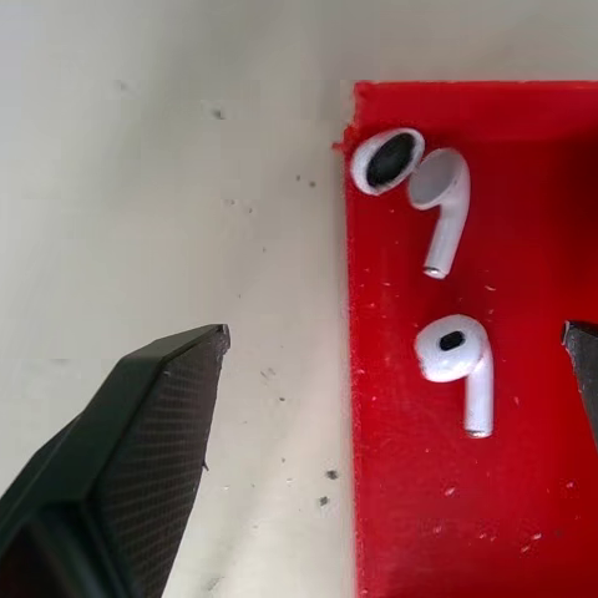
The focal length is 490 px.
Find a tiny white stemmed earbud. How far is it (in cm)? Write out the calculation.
Position in the image: (452, 348)
Edges: (444, 318), (476, 437)
Size in pixels = √((476 - 444)² + (437 - 318)²) = 123 px
Real size ≈ 3.7 cm
Depth = focal length × real size / size in pixels = 490 × 3.7 / 123 = 14.7 cm
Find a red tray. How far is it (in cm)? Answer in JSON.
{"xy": [472, 498], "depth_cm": 15.1}
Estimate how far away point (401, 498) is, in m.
0.15
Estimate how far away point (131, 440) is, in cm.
6.4
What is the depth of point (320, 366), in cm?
15.3
